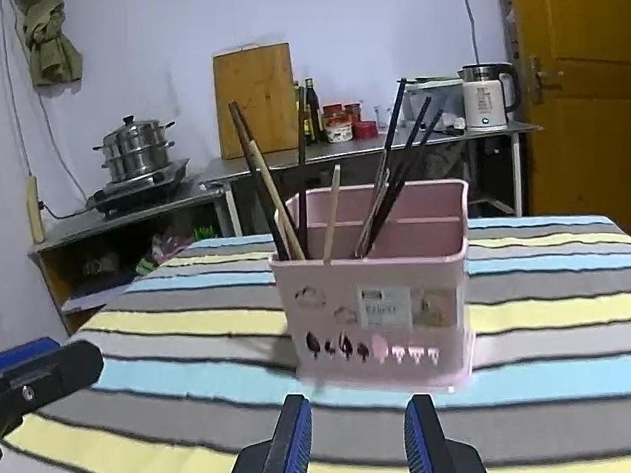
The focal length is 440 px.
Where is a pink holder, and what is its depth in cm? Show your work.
Pixel: (383, 320)
Edge pixels: (280, 291), (465, 284)
Apparent size = √((465 - 280)² + (291 - 284)²) = 185 px
Actual size ≈ 13.8 cm
Depth = focal length × actual size / apparent size = 440 × 13.8 / 185 = 32.8 cm
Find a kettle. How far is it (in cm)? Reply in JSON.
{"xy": [486, 101], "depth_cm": 132.2}
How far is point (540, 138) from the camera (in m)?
1.511
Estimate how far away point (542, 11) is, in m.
1.292
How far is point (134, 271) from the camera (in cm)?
142.1
